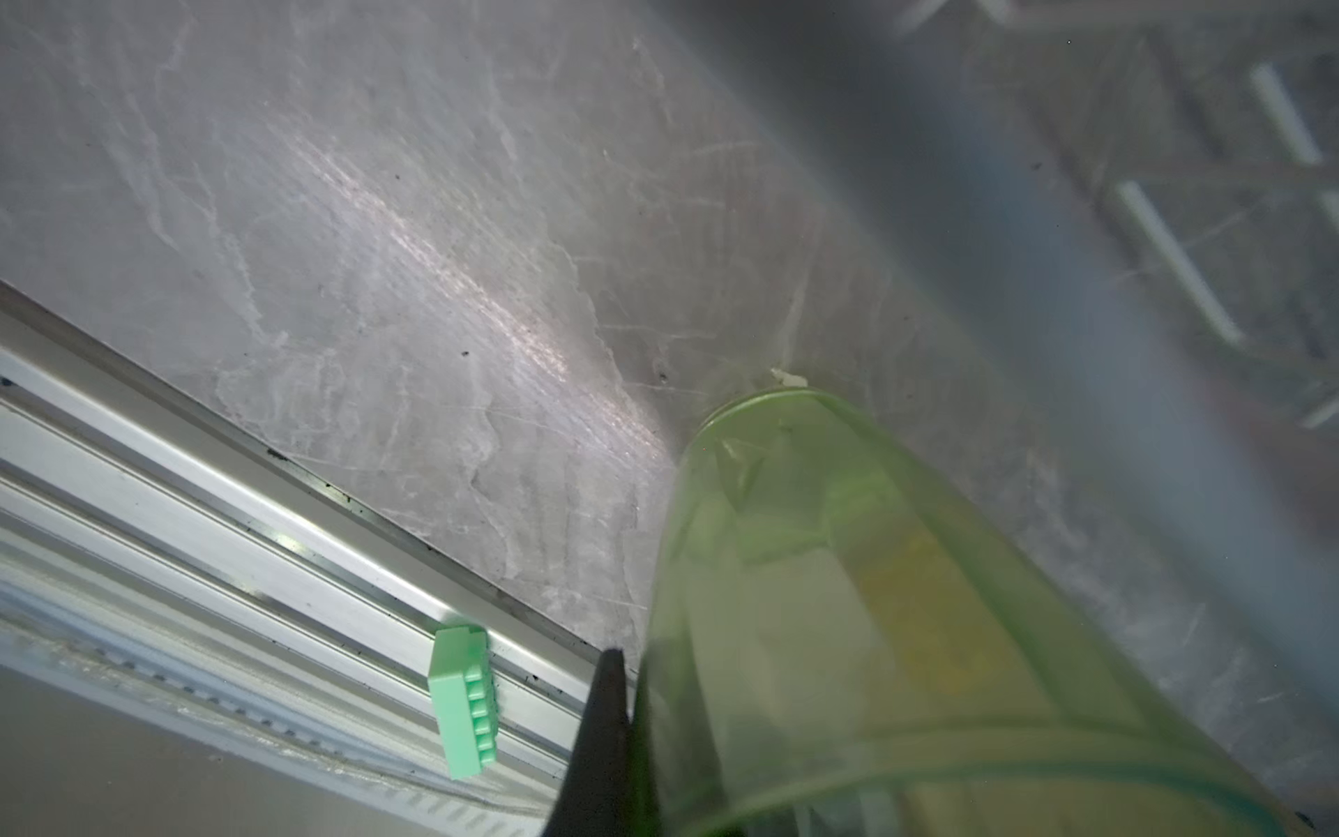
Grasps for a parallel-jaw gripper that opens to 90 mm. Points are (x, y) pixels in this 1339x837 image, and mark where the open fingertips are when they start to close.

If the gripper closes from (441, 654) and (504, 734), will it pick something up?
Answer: No

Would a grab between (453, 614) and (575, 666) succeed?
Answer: No

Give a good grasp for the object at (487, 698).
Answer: [[425, 693], [524, 692]]

